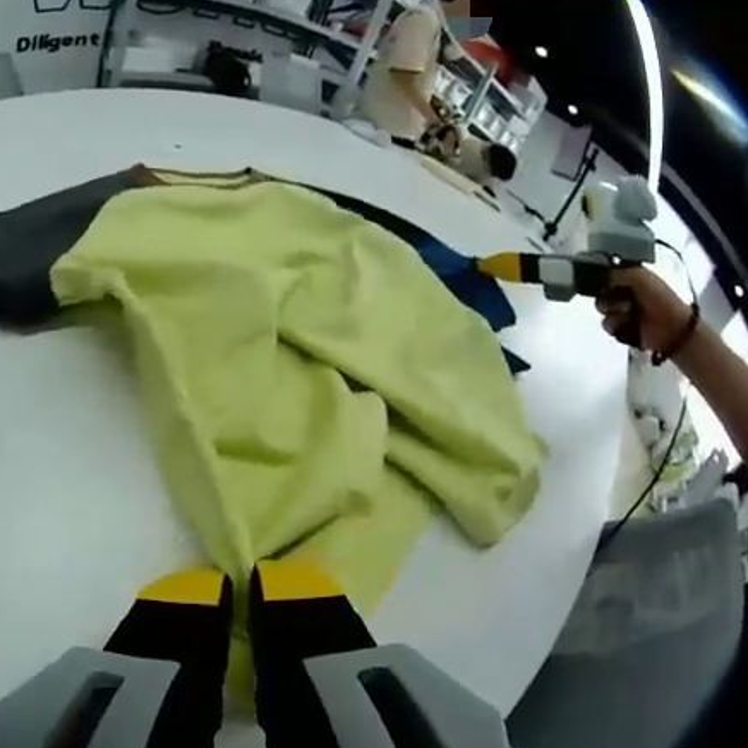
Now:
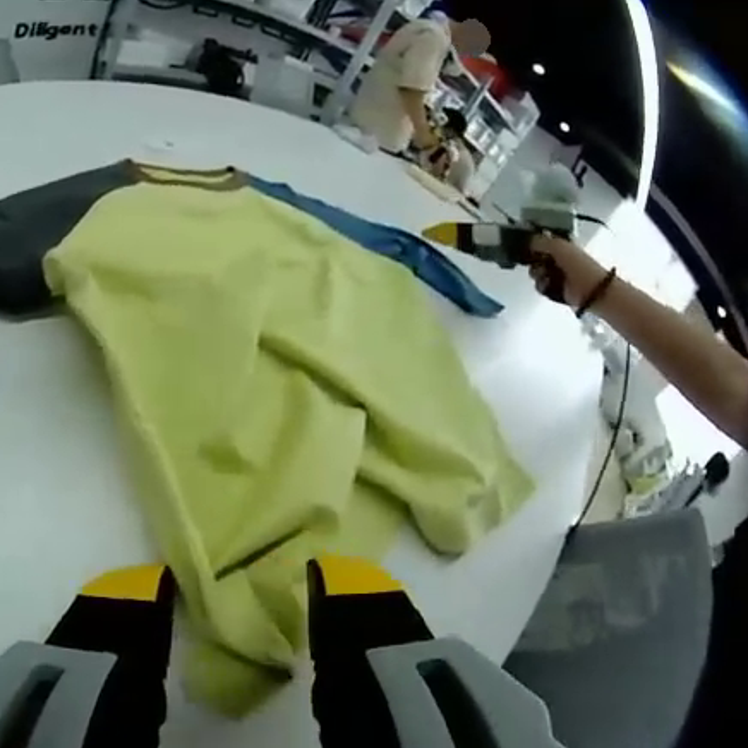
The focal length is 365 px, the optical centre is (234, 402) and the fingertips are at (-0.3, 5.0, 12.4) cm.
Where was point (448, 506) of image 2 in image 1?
[479, 496]
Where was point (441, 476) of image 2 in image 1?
[472, 466]
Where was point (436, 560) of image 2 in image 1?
[470, 548]
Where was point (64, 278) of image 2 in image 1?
[75, 287]
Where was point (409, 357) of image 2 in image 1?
[435, 347]
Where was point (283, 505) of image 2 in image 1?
[317, 495]
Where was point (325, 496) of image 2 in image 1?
[356, 487]
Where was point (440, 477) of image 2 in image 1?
[470, 468]
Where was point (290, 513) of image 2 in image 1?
[324, 503]
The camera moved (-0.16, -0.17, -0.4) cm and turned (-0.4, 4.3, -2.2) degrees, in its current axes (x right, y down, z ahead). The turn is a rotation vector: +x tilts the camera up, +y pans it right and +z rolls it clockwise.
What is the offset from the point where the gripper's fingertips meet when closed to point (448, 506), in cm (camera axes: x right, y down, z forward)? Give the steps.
Match in image 1: (479, 496)
Lens distortion: too large to triangulate
Estimated depth ≈ 17.1 cm
Right of the camera ≈ 11.9 cm
Down from the camera ≈ 5.8 cm
From the fingertips = (right, down, depth) − fingertips = (11.9, 5.8, 17.1) − (-0.3, 5.0, 12.4) = (12.2, 0.8, 4.7) cm
Between the fingers? no
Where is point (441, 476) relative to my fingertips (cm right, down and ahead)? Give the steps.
Match in image 1: (472, 466)
Lens distortion: too large to triangulate
Estimated depth ≈ 18.1 cm
Right of the camera ≈ 11.8 cm
Down from the camera ≈ 4.2 cm
From the fingertips = (right, down, depth) − fingertips = (11.8, 4.2, 18.1) − (-0.3, 5.0, 12.4) = (12.1, -0.8, 5.7) cm
Between the fingers? no
